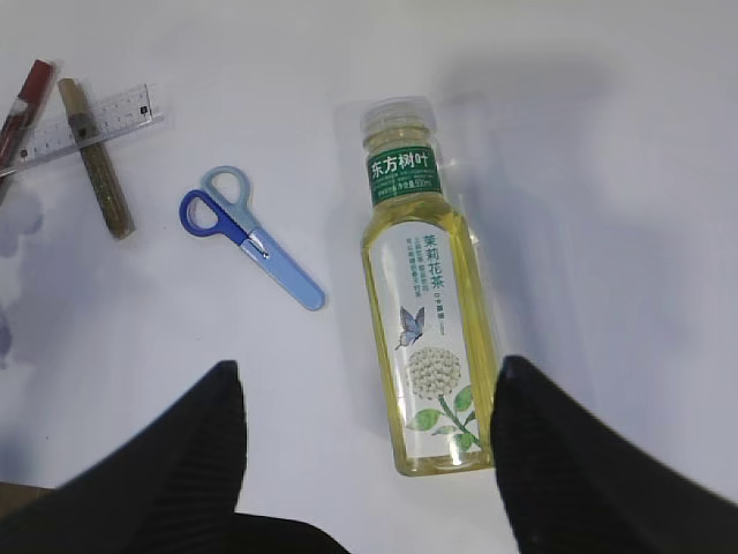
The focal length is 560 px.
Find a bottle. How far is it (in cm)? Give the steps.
Pixel: (426, 327)
Endpoints: (396, 100), (455, 471)
Size in the image = √((455 - 396)² + (471 - 100)²) = 376 px
Actual size ≈ 20.3 cm
Depth = focal length × actual size / size in the image = 560 × 20.3 / 376 = 30.2 cm
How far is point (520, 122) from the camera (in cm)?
35.2
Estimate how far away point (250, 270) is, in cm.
37.9
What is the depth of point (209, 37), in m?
0.409
